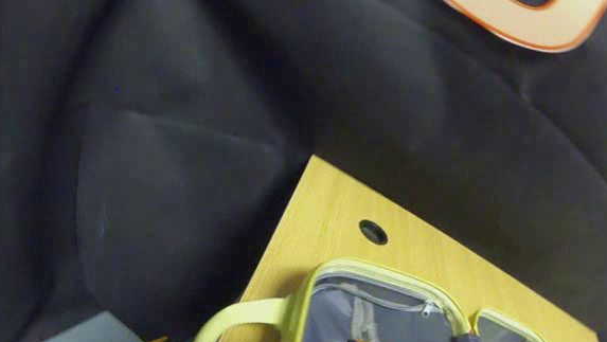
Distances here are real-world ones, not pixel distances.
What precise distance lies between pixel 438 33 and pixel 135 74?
1.509 feet

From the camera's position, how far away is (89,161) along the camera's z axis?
0.51 metres

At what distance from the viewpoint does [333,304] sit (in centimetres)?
30.5

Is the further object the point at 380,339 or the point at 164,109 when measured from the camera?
the point at 164,109

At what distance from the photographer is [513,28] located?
37.8 cm

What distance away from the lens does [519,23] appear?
1.215 feet

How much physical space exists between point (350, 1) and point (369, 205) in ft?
1.28

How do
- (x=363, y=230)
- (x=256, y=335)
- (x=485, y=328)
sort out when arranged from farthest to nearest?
(x=363, y=230)
(x=485, y=328)
(x=256, y=335)

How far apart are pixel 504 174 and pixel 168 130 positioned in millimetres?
593

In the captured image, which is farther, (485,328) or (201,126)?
(201,126)

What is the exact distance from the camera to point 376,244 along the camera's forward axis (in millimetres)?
518

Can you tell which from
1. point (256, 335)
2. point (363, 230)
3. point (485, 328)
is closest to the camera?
point (256, 335)

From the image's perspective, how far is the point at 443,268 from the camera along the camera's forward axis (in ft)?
1.83

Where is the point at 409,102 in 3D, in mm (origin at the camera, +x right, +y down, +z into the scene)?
(167, -124, 505)

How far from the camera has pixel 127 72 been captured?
46.1cm

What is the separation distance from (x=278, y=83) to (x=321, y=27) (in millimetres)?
129

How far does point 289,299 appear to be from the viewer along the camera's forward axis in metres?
0.28

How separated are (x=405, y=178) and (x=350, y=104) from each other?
18.5 cm

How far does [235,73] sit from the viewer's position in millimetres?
519

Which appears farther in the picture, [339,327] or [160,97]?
[160,97]

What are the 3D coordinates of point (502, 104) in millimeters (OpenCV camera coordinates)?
(316, -126, 463)

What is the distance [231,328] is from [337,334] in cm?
10.0

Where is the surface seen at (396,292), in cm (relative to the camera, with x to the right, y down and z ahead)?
(11.2, 15.7, 36.0)
